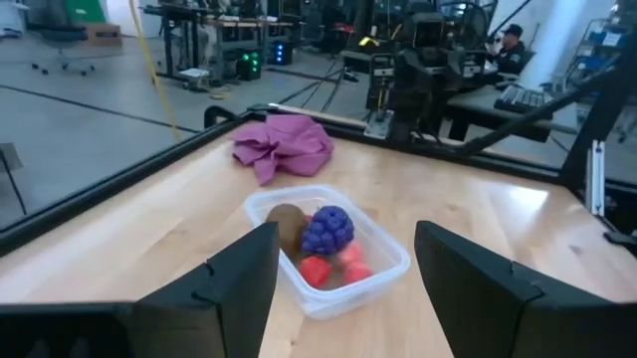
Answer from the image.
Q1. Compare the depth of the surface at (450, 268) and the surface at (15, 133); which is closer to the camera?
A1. surface at (450, 268)

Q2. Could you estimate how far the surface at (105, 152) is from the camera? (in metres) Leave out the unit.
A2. 2.35

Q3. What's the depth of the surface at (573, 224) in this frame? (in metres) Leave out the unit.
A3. 0.53

